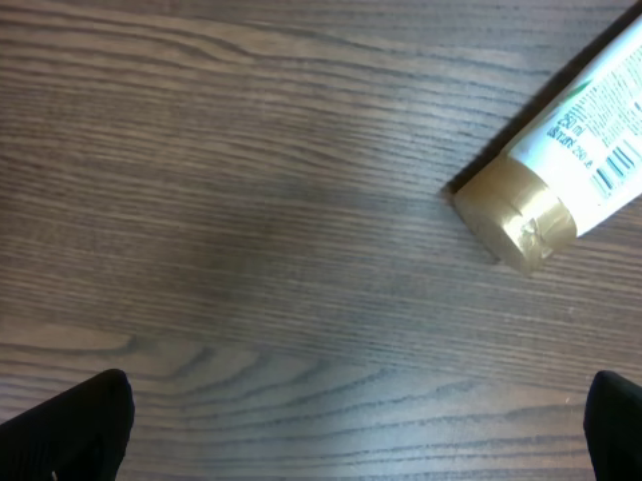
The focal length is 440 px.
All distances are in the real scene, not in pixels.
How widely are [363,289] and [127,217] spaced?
127 mm

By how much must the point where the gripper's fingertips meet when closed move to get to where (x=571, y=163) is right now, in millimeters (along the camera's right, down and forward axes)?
(92, -64, 67)

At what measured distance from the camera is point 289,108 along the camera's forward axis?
8.40 inches

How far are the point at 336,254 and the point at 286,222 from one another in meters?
0.03

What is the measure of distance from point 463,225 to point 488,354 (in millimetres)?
71

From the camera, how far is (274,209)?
0.22 m

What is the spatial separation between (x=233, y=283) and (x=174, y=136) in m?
0.08

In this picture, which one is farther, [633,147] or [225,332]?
[225,332]

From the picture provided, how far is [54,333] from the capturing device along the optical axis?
246mm

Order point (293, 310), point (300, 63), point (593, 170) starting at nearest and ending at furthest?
point (593, 170)
point (300, 63)
point (293, 310)

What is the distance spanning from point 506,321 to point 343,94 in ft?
0.47

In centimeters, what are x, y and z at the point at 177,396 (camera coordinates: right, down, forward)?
(-7.9, 8.6, 24.4)

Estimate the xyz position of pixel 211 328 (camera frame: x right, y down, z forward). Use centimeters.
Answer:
(-5.7, 4.7, 23.6)

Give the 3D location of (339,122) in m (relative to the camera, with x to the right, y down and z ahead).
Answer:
(0.009, -0.058, 0.212)

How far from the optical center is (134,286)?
236 millimetres

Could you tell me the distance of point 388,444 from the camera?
0.24m

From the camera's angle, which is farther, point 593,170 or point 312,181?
point 312,181

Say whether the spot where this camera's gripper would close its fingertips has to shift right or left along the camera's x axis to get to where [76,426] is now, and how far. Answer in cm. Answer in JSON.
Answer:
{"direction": "left", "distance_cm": 5.2}

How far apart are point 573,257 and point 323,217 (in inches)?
5.06

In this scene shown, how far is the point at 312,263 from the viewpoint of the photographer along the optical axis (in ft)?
0.74

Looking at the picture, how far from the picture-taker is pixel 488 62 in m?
0.20

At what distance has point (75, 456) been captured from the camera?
0.09 meters

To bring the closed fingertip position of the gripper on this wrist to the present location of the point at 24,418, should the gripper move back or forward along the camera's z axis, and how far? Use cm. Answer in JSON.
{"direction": "back", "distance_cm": 1.7}

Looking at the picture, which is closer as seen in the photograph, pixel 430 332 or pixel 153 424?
pixel 430 332

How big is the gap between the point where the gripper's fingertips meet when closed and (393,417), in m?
0.16

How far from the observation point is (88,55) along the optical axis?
219 millimetres

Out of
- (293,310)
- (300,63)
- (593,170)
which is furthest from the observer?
(293,310)
